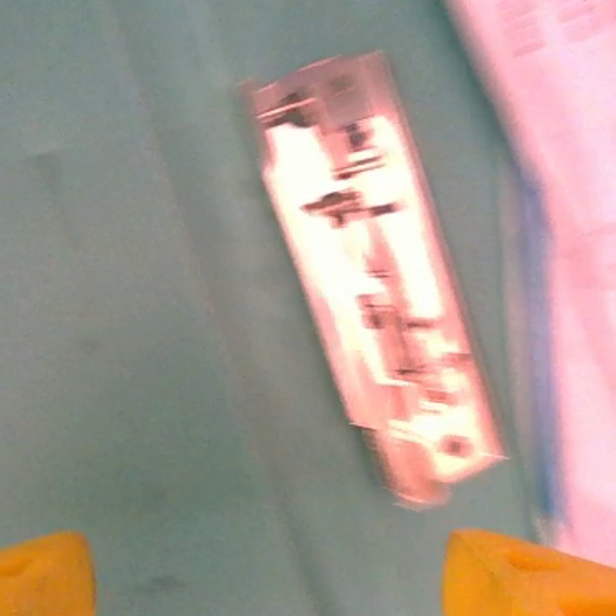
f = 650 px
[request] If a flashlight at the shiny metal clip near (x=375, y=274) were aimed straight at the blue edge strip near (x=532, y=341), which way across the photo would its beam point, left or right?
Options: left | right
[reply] right
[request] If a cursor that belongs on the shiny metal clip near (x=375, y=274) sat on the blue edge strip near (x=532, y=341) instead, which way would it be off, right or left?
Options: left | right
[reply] right
